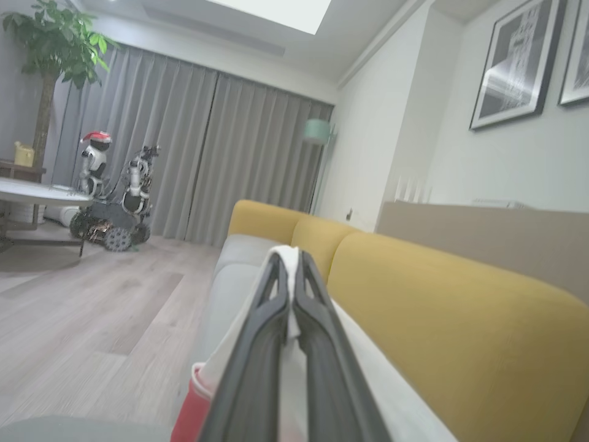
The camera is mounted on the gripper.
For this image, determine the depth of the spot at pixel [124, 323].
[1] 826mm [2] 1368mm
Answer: 2
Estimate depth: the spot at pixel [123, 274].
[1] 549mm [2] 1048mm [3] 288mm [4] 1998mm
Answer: 4
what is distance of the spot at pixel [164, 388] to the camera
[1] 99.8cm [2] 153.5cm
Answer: 1
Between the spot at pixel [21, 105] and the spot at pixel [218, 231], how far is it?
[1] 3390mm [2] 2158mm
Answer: 2
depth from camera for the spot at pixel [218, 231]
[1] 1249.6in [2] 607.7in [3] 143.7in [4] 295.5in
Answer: 3
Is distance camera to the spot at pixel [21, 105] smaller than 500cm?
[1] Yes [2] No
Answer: 1
